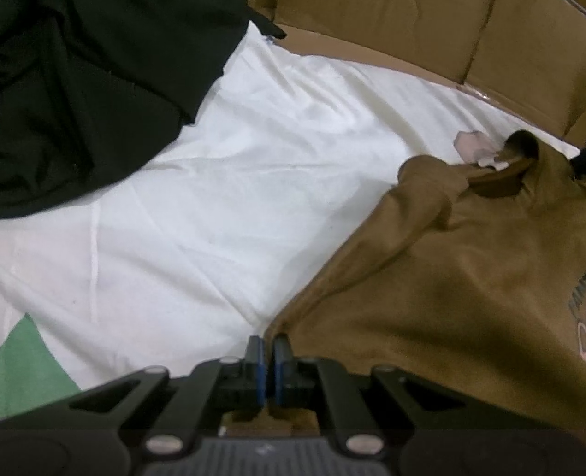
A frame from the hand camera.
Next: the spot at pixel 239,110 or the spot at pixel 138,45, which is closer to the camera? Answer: spot at pixel 138,45
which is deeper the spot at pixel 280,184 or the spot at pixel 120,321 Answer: spot at pixel 280,184
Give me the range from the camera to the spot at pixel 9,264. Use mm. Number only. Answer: 151
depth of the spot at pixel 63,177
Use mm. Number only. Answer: 171
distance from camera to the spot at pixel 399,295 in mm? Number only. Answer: 179
